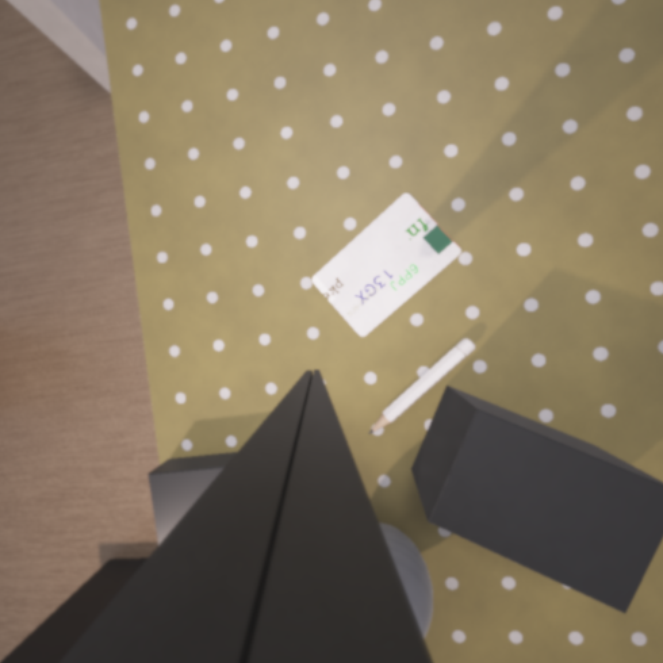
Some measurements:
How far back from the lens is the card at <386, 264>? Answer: Estimated at 182 mm.
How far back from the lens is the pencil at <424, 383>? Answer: Estimated at 175 mm.
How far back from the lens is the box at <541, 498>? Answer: Estimated at 131 mm.
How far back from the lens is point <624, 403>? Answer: Estimated at 171 mm.
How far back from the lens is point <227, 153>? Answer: Estimated at 191 mm.
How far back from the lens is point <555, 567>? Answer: Estimated at 132 mm.
